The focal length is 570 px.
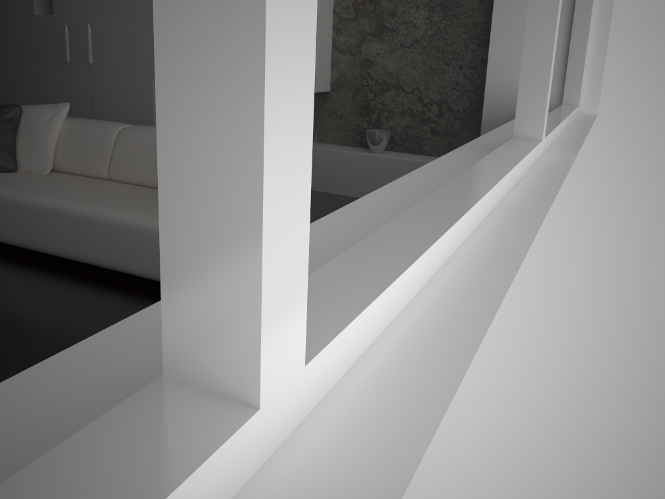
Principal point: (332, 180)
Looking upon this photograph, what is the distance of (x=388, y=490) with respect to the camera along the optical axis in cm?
49

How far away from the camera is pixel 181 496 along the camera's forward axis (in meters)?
0.41

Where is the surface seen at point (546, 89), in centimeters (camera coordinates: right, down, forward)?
(81, -35, 216)

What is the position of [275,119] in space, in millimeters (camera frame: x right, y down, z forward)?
(-45, -49, 456)

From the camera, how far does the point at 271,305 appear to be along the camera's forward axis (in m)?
0.49

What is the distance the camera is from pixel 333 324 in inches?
25.9

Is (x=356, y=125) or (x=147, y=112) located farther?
(x=147, y=112)

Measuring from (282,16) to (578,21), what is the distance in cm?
397

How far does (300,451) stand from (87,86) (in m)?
6.35

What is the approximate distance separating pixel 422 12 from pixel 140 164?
8.50ft

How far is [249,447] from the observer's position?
1.61ft

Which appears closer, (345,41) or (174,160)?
(174,160)

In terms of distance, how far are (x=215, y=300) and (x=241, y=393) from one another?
9 cm

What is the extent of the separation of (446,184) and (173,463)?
106 cm

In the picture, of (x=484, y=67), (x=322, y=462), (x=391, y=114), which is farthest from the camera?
(x=391, y=114)

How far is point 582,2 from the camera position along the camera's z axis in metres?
3.86

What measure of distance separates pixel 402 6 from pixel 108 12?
309 centimetres

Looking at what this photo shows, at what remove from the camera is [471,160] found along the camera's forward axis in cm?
205

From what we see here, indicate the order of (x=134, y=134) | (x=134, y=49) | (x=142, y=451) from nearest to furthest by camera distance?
1. (x=142, y=451)
2. (x=134, y=134)
3. (x=134, y=49)

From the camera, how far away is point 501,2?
4.15 metres

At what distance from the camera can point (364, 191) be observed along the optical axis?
4.92m

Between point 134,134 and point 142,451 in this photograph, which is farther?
point 134,134

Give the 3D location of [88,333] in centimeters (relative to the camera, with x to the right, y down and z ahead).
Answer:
(-105, 66, 247)
